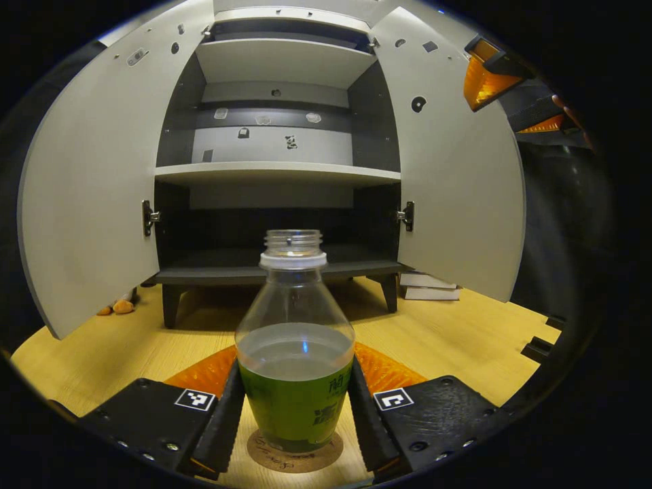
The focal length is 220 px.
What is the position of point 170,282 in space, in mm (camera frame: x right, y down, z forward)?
(-240, 67, 270)

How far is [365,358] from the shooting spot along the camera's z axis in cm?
10.9

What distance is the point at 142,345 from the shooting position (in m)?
0.23

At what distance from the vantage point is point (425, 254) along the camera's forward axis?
1.128 ft

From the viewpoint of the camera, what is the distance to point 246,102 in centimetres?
48.5

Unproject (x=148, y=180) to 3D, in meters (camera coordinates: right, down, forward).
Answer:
(-0.264, -0.113, 0.233)

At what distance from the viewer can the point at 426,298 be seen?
516mm

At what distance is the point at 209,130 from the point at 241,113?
0.360 ft

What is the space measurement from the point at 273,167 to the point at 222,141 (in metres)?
0.34

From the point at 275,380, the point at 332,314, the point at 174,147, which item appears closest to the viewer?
the point at 275,380

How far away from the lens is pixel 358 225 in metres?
0.59

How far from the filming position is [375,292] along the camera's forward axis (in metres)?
0.57

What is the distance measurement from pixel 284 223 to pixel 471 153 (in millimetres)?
485

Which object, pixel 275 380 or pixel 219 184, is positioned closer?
pixel 275 380

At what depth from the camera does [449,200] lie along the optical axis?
0.28 meters

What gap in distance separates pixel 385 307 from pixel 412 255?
180 mm

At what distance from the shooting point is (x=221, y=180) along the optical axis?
0.40 m

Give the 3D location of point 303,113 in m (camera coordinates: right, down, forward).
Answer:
(-0.054, -0.459, 0.552)

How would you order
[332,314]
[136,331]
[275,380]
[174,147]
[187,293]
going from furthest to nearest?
[187,293]
[174,147]
[136,331]
[332,314]
[275,380]

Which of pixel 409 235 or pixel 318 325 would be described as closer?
pixel 318 325

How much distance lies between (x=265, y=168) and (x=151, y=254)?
236 millimetres

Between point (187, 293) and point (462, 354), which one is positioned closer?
point (462, 354)

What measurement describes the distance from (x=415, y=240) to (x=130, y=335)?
0.57 metres
